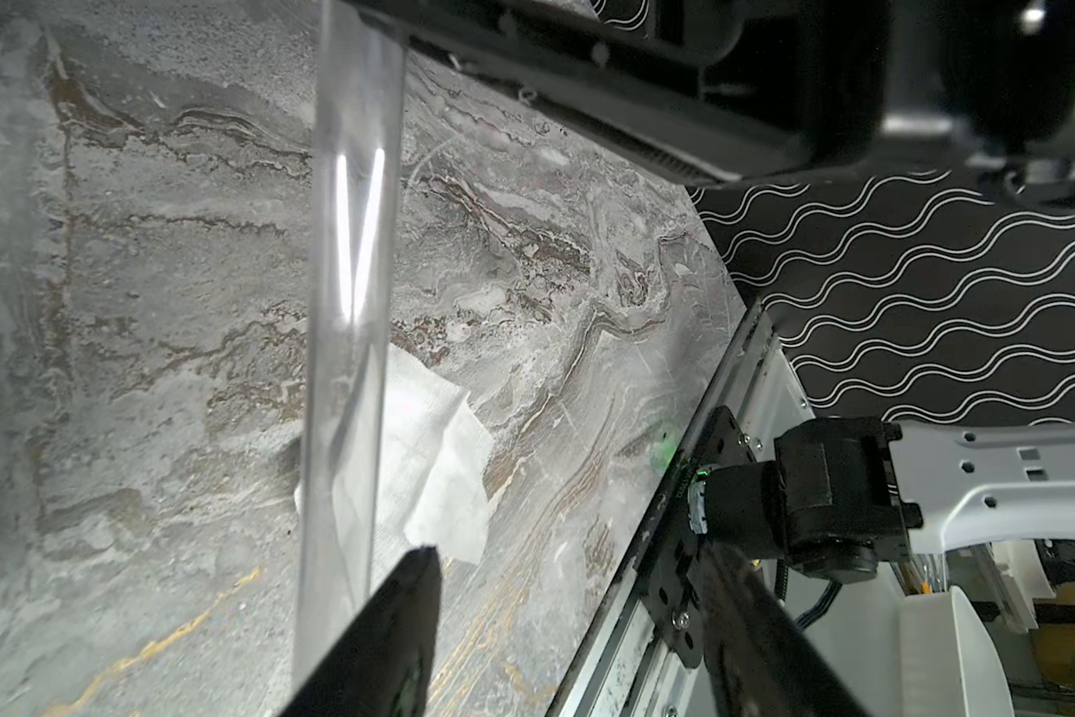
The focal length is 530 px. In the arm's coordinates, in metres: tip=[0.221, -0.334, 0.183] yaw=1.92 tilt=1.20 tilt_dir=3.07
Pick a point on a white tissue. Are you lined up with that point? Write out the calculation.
White tissue: at (429, 457)
Where the gripper would land, going straight down: (242, 607)
Error right in the image ≈ 0.067 m
Error up in the image ≈ 0.063 m
Image right, in the arm's axes = (cos(yaw), sin(yaw)) = (cos(1.92), sin(1.92)) = (-0.342, 0.940)
Image up, in the arm's axes = (-sin(yaw), cos(yaw)) = (-0.940, -0.342)
Move = error right × image right + error up × image up = 0.067 × (-0.342, 0.940) + 0.063 × (-0.940, -0.342) = (-0.082, 0.041) m
Target = tip + move = (0.221, -0.334) + (-0.082, 0.041) = (0.139, -0.293) m
Length of the move = √((-0.082)² + 0.041²) = 0.092 m
Lined up (within 0.02 m)? 0.092 ≥ 0.02, so no
